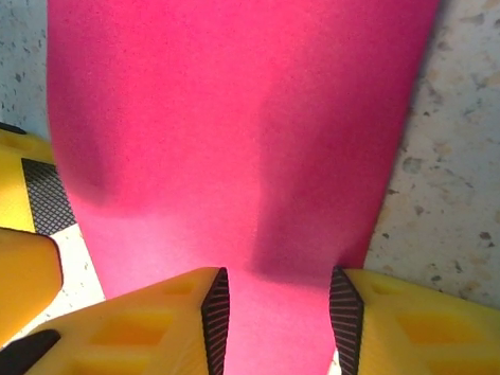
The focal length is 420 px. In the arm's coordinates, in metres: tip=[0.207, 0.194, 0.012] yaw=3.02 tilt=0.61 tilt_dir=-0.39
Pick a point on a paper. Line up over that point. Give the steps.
Paper: at (253, 34)
Where the gripper would land: (293, 276)
Offset right in the picture ≈ -0.008 m
Offset up in the picture ≈ 0.055 m
Picture right, in the arm's axes = (cos(yaw), sin(yaw)) = (cos(3.02), sin(3.02)) = (-0.993, 0.121)
Picture up, in the arm's axes = (-sin(yaw), cos(yaw)) = (-0.121, -0.993)
Move = offset right * picture right + offset up * picture up = -0.008 * (-0.993, 0.121) + 0.055 * (-0.121, -0.993) = (0.001, -0.056) m
New position = tip + move = (0.207, 0.194) + (0.001, -0.056) = (0.208, 0.138) m
Length of the move = sqrt(0.001^2 + (-0.056)^2) = 0.056 m
Lined up to begin with (within 0.02 m)? 0.056 >= 0.02, so no
